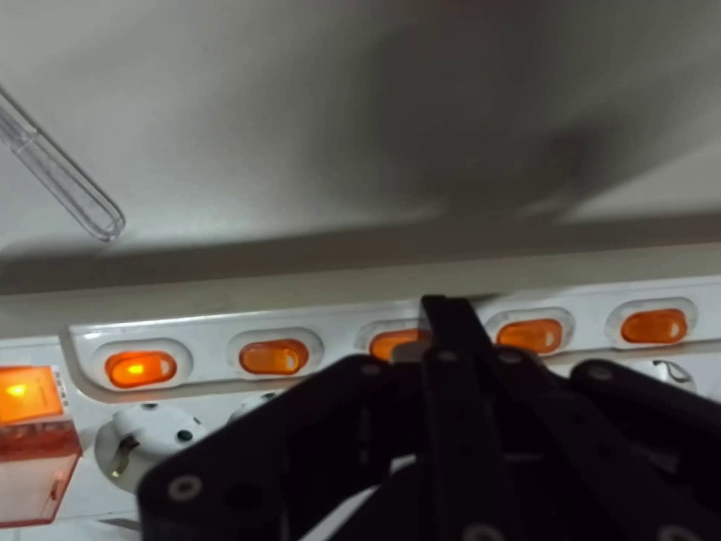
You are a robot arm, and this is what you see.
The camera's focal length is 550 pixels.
Question: checking depth order, point 357,29 or point 294,391 nearer the camera?
Answer: point 294,391

Question: I'd like the distance from the camera to point 637,301. (Unit: metres) Leave out the unit.
Answer: 0.180

Question: From the camera, how far is point 670,276, in metres? Leave out the unit.
Answer: 0.180

Question: Please determine how far apart point 672,373 and point 294,391 are. (Unit: metres) Leave out the unit.
Answer: 0.151

